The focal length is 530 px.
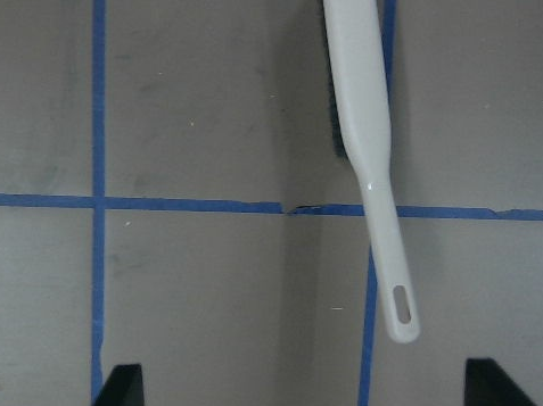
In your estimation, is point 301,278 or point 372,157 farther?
point 301,278

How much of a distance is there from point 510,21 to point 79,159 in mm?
386

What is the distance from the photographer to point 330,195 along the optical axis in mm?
459

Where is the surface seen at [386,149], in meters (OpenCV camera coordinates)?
(0.088, -0.041, 0.403)

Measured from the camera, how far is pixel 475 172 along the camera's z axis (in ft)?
1.542

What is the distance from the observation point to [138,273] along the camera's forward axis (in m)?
0.451

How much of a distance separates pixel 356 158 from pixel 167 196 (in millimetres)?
161

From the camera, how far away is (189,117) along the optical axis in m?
0.434

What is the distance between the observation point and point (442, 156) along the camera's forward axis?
1.523ft

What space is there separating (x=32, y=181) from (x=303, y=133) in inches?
8.96

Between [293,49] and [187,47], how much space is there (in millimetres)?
87

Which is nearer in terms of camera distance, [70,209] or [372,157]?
[372,157]

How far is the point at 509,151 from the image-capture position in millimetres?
470

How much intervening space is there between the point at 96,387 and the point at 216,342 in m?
0.111

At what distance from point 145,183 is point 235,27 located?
14.9 cm

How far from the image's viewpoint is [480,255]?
0.484m

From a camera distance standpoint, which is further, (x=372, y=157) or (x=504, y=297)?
(x=504, y=297)

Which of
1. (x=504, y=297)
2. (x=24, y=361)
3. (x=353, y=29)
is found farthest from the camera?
(x=504, y=297)

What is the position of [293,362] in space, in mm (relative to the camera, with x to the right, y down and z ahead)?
(19, 143, 481)

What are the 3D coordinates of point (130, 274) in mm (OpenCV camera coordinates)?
(-120, 61, 451)

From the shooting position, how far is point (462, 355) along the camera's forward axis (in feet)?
1.638

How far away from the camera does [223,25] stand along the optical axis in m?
0.424

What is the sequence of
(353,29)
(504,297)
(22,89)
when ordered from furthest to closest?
(504,297) → (22,89) → (353,29)
